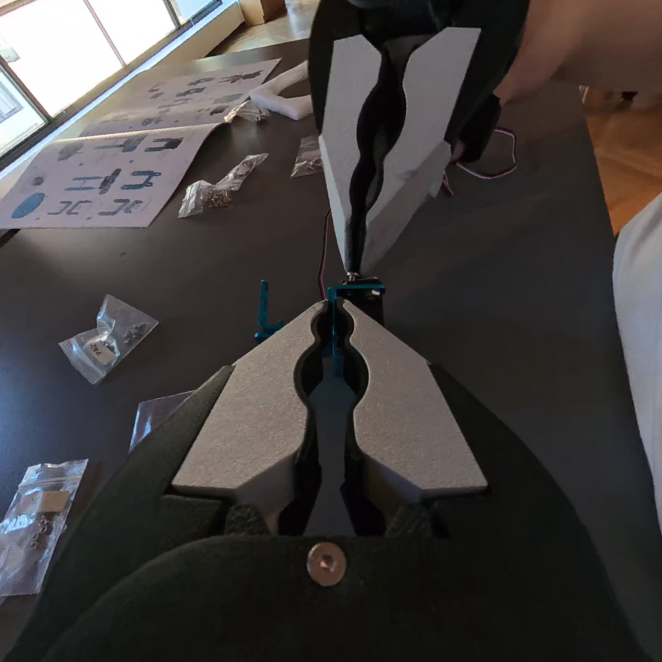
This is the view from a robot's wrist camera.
(1) Compute the depth of the point at (27, 556) in camera coordinates.
Solution: 172 millimeters
(2) What's the length of the vector from the point at (301, 308) to the point at (649, 454)?
Solution: 191 millimeters
(3) camera to the point at (116, 85) longer than camera to the point at (51, 452)? Answer yes or no.
Solution: yes
(4) Tell me the distance from the viewpoint to the point at (585, 211).
Solution: 223 millimeters
(5) Distance of the point at (301, 308) from the lens?
Solution: 230 millimeters
